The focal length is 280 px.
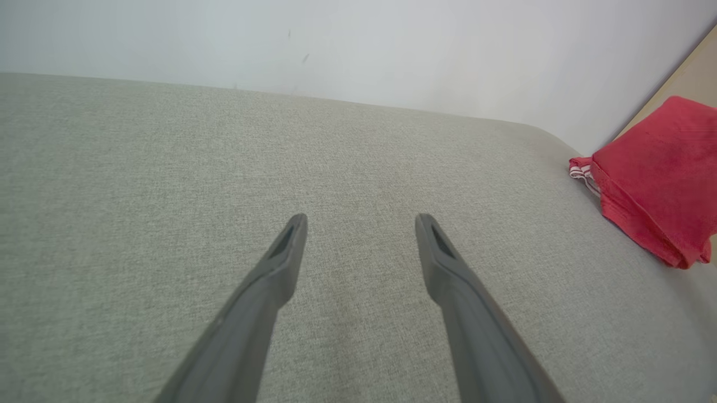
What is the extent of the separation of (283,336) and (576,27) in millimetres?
917

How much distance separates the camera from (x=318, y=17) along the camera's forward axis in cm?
45.8

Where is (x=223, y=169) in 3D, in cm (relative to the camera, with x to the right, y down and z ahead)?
(-9.9, -1.7, 20.4)

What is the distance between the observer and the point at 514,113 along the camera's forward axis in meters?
0.777

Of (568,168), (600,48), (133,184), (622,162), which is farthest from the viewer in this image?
(600,48)

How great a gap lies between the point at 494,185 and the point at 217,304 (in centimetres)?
28.3

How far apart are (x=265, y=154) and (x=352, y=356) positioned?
0.546ft

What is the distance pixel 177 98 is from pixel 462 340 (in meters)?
0.323

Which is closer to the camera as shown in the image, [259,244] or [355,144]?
[259,244]

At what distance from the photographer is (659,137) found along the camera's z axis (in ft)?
1.046

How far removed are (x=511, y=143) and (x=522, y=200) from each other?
18.1 cm

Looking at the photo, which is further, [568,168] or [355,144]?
[568,168]

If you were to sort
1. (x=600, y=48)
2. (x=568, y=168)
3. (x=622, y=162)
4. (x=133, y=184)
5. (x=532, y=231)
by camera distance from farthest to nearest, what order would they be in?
(x=600, y=48)
(x=568, y=168)
(x=622, y=162)
(x=532, y=231)
(x=133, y=184)

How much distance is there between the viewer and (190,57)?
1.422 ft

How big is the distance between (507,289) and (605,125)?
3.872 ft

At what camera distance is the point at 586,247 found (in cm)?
27.0

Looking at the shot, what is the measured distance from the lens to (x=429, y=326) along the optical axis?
0.533 ft

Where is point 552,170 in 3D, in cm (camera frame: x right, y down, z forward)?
(28.5, -3.3, 39.1)

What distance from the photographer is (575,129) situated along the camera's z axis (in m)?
0.938

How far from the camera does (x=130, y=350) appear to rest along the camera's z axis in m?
0.115

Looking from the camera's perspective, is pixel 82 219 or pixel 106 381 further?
pixel 82 219

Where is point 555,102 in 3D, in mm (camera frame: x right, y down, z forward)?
(605, -275, 808)

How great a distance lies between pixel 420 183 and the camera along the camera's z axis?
259mm
